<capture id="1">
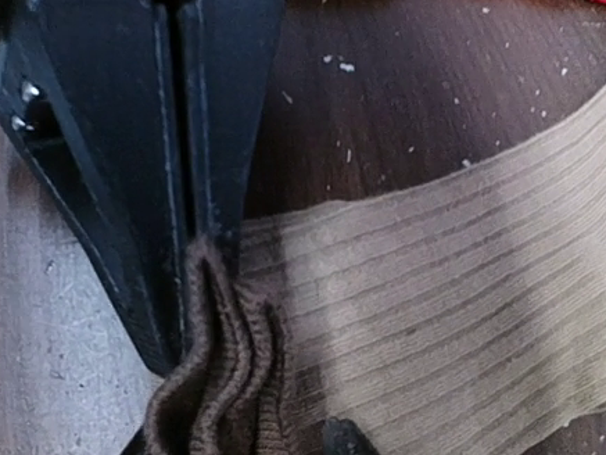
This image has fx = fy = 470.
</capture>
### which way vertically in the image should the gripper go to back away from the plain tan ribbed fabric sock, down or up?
Down

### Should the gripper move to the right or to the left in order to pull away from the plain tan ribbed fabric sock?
Left

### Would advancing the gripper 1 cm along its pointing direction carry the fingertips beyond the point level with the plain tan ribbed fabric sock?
No

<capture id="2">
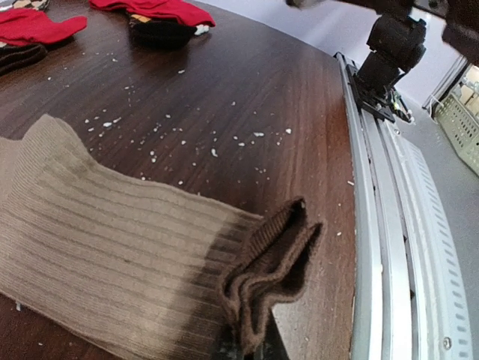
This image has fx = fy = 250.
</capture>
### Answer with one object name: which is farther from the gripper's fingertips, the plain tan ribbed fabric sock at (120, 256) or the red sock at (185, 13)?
The red sock

